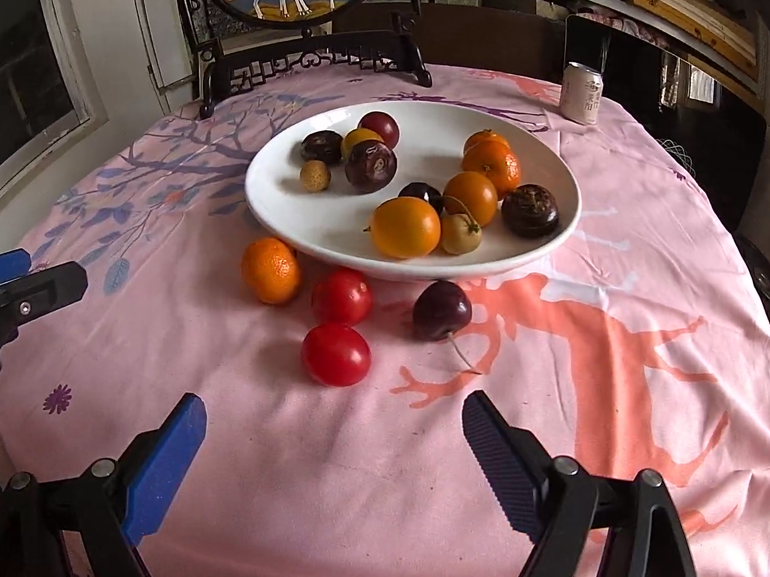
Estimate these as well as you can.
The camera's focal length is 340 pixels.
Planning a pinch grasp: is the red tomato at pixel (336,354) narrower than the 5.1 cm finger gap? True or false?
true
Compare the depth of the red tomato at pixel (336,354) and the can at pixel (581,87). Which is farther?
The can is deeper.
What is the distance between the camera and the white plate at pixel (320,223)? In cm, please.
Approximately 23.3 cm.
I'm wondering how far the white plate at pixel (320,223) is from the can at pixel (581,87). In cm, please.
About 44.3 cm apart.
